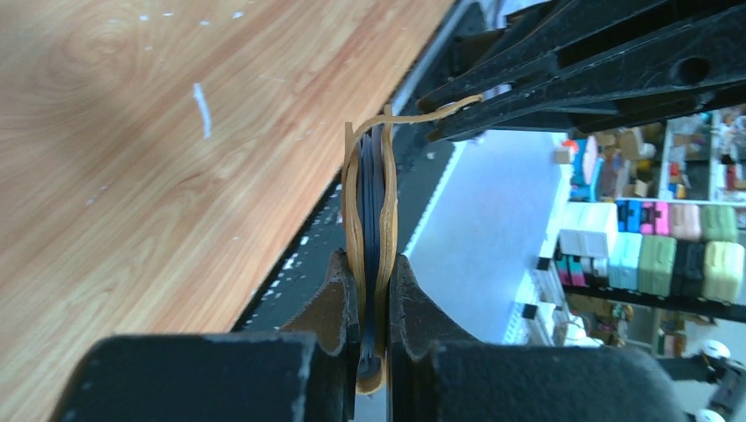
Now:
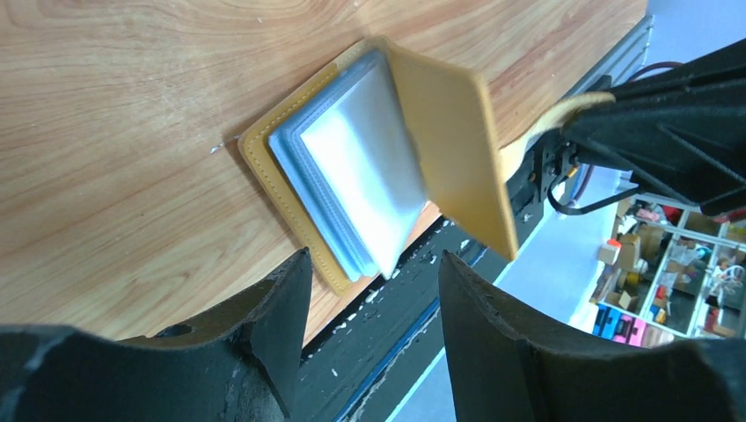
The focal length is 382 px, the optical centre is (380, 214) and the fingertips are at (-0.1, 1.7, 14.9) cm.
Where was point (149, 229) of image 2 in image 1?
[65, 268]
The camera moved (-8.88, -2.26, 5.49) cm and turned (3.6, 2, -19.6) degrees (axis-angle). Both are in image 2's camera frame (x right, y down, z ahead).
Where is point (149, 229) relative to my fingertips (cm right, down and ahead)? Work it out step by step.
Same point in image 1: (65, 268)
Lens distortion: small
Without the rotation = (65, 268) rotated by (-3.6, -2, 19.6) degrees = (37, 179)
Shift in x = 37 - 149 = -112 px
Pixels from centre = 37 - 380 = -343 px
Depth = (focal length * move right - pixels from centre * move ahead) / shift = (382 * (-8.88) - (-343) * 5.49) / (-112) = (-3392.16 - (-1883.07)) / (-112) = -1509.09 / (-112) = 13.5 cm
Right of the camera = (x - centre x) * depth / focal length = (149 - 380) * 13.5 / 382 = -8.2 cm
Down from the camera = (y - centre y) * depth / focal length = (229 - 214) * 13.5 / 382 = 0.5 cm
From the fingertips = (right, down, depth) - fingertips = (-8.2, 0.5, 13.5) - (-0.1, 1.7, 14.9) = (-8.1, -1.2, -1.4) cm
Between the fingers? no
